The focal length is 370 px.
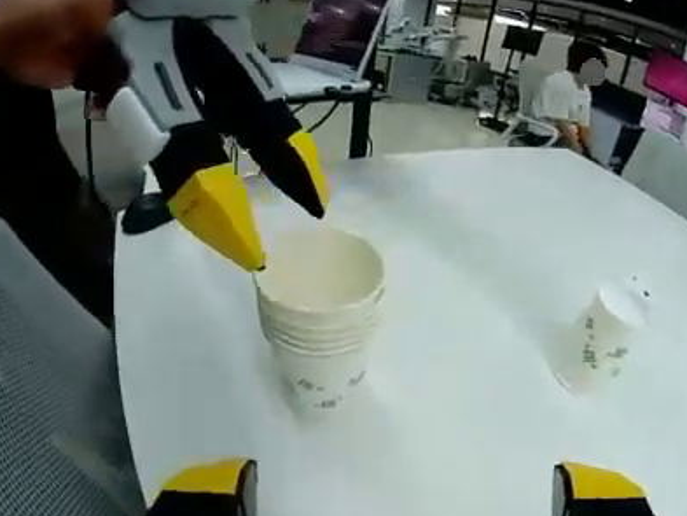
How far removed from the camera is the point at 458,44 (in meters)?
4.809

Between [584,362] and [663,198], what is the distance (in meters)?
0.903

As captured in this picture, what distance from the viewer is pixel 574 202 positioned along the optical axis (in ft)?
2.047

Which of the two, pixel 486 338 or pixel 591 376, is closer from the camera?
pixel 591 376

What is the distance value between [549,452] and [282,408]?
0.206 meters

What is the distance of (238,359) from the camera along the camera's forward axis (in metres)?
0.287

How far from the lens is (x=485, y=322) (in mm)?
333

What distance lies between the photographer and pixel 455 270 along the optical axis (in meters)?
0.403

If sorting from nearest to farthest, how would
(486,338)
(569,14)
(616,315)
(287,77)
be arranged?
1. (616,315)
2. (486,338)
3. (287,77)
4. (569,14)

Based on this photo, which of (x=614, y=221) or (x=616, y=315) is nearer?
(x=616, y=315)

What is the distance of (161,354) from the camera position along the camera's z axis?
0.936 ft

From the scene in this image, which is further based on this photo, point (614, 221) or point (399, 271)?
point (614, 221)

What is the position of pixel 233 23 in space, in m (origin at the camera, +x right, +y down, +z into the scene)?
(-0.068, -0.133, 0.172)

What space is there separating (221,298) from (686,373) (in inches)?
20.56

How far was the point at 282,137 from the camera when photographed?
0.619 ft

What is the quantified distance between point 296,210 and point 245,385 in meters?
0.281

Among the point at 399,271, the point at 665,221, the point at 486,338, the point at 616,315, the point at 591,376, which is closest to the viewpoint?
the point at 616,315

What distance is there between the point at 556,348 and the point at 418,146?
307.7cm

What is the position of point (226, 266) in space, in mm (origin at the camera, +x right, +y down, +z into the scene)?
(-129, 8, 390)

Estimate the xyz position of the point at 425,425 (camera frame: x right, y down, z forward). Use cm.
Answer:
(5.7, 12.2, 24.2)

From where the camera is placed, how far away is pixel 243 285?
0.364m

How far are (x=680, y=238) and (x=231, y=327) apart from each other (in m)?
0.903

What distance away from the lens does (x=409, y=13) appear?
5.115 metres
